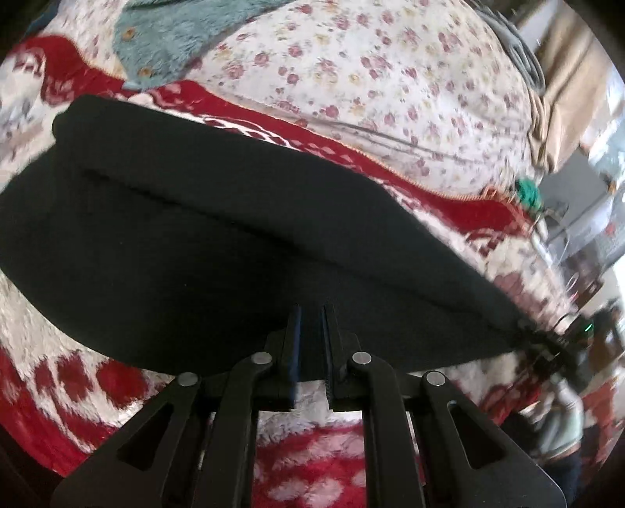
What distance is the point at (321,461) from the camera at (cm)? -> Roughly 11.0 cm
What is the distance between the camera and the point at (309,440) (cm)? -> Roughly 11.4 cm
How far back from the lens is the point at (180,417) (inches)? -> Roughly 1.9 in
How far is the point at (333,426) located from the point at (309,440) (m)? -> Roughly 0.019 m
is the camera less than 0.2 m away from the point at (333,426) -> Yes
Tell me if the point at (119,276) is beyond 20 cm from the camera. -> No
